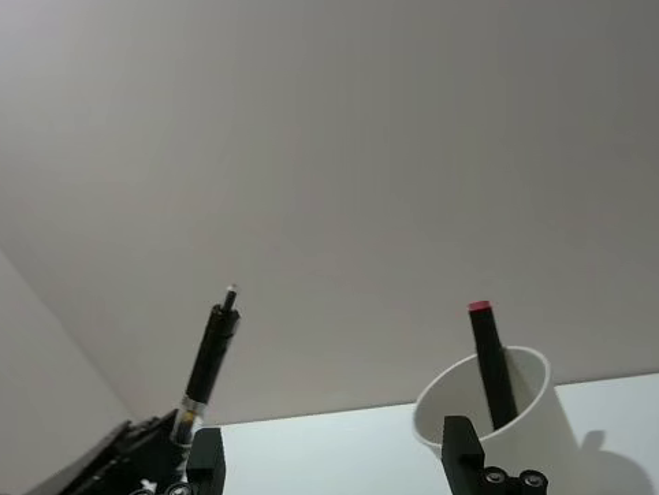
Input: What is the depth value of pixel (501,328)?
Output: 47.7 cm
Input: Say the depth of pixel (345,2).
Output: 38.5 cm
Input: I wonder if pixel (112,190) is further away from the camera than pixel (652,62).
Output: Yes
